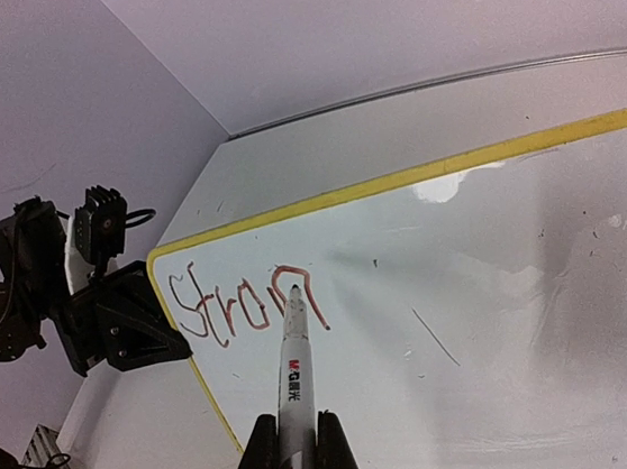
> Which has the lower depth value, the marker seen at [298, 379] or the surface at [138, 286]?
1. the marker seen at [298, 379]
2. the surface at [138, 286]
1
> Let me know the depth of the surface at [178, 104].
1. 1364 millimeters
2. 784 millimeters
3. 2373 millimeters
2
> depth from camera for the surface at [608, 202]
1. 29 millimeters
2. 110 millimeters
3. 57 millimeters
2
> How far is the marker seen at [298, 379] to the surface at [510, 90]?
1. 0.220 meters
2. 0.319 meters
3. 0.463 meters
3
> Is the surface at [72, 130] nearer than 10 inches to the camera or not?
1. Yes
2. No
2
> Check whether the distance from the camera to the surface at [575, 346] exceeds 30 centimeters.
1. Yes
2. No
2
